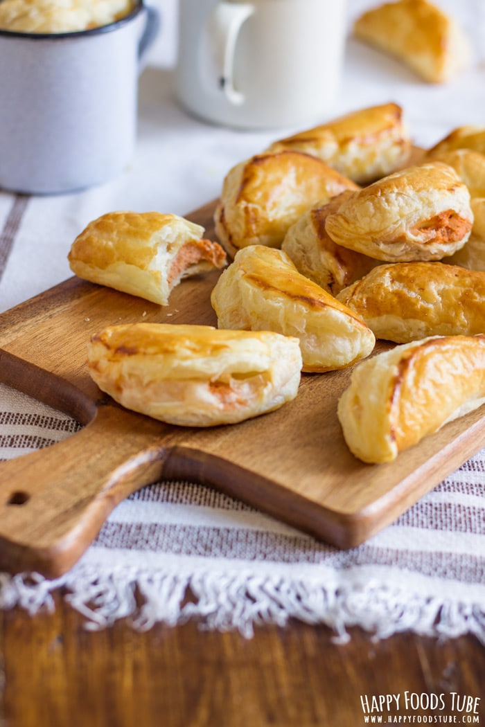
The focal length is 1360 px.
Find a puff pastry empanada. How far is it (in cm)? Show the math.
Position in the image: (195, 372)
Edge pixels: (88, 363), (298, 379)
Size in pixels = √((298 − 88)² + (379 − 363)²) = 211 px
True size ≈ 9.2 cm
Distance = focal length × true size / size in pixels = 1360 × 9.2 / 211 = 59.3 cm
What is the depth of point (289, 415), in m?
0.612
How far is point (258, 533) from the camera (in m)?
0.574
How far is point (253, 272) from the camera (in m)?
0.649
